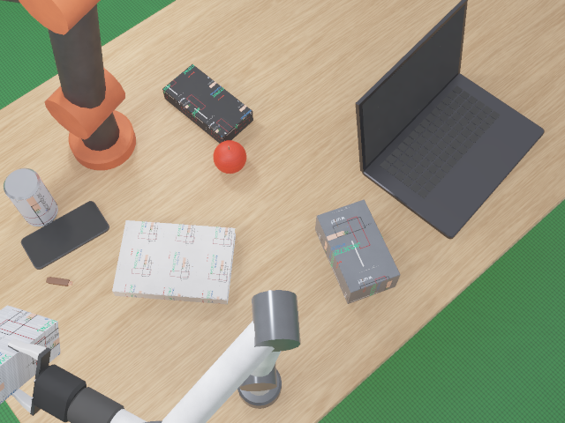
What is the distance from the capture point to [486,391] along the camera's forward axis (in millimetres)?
1963

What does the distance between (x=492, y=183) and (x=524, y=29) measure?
1.379 feet

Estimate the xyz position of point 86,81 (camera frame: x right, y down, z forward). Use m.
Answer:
(-0.326, -0.216, 1.171)

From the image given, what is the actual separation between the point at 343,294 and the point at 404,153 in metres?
0.326

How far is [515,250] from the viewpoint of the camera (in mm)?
2151

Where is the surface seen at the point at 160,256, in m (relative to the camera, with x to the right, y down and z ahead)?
(-0.227, 0.084, 1.309)

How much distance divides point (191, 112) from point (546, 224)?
4.203 feet

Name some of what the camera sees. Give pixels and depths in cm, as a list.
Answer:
- laptop (439, 131): 144.7 cm
- phone (64, 234): 134.8 cm

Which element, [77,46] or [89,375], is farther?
[89,375]

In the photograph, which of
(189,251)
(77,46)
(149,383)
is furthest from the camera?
(189,251)

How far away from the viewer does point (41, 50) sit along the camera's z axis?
248.0cm

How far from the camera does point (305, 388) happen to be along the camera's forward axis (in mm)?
1230

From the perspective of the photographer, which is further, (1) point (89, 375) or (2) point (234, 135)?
(2) point (234, 135)

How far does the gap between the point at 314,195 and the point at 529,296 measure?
1.001 m

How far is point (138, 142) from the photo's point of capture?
1.448 meters

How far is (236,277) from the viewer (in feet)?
4.330

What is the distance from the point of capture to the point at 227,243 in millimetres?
1321

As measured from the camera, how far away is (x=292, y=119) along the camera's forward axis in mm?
1474
